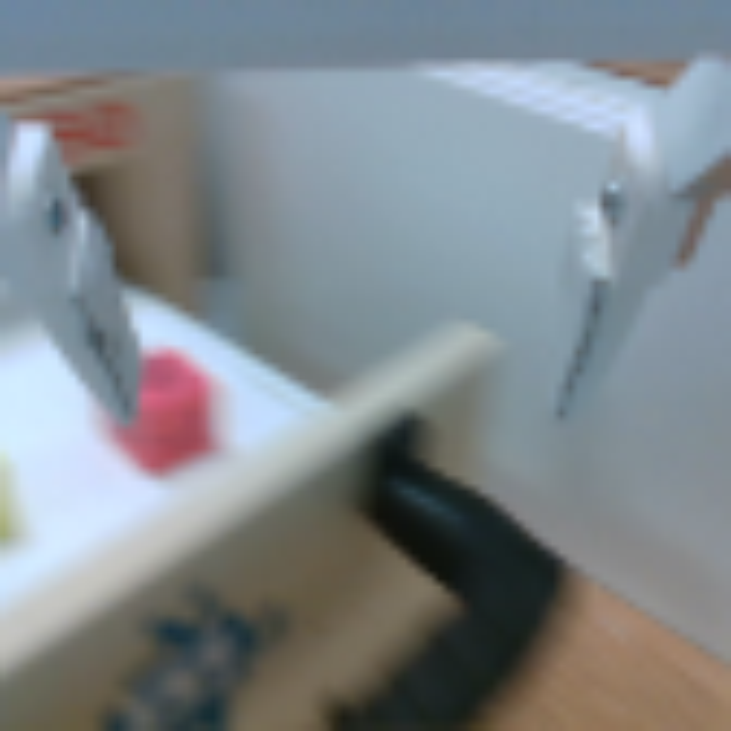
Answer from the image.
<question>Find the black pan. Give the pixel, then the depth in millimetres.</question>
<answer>I can't tell, because I don't see any black pan.</answer>
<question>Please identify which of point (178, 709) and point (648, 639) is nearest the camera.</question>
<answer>Point (178, 709).</answer>
